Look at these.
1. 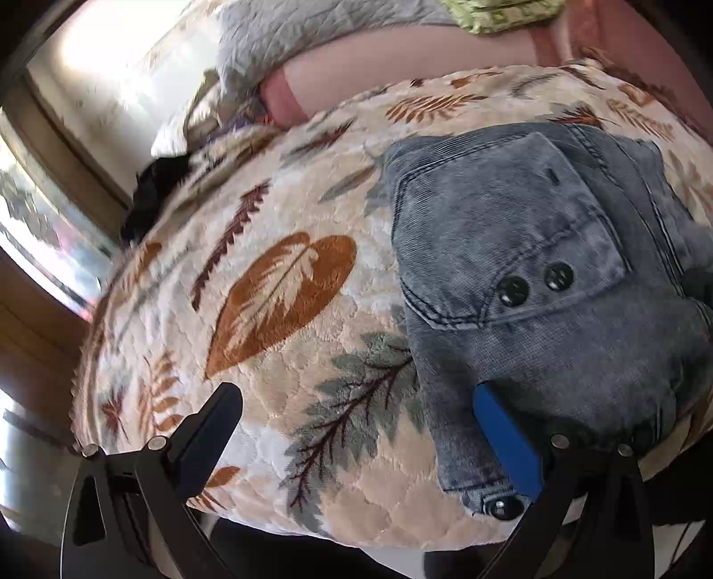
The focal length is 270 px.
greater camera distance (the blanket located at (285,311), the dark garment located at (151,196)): the dark garment
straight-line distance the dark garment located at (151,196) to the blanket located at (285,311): 713 mm
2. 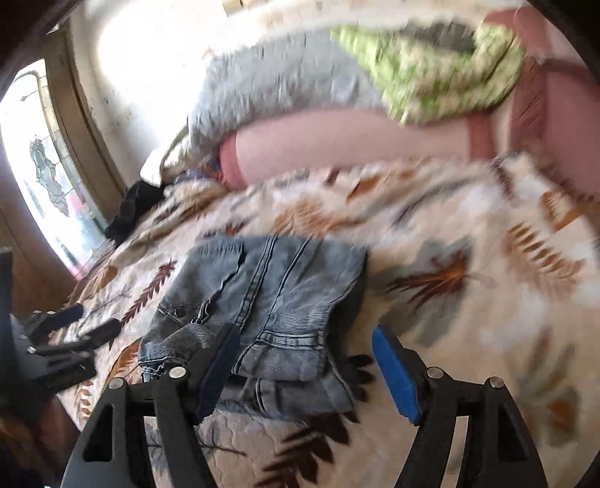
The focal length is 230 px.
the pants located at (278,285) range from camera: 236 mm
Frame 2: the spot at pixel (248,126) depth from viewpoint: 562 mm
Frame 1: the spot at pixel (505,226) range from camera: 113 mm
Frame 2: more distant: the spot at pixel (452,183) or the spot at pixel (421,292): the spot at pixel (452,183)
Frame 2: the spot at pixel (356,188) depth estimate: 426 mm
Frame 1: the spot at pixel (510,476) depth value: 67 mm
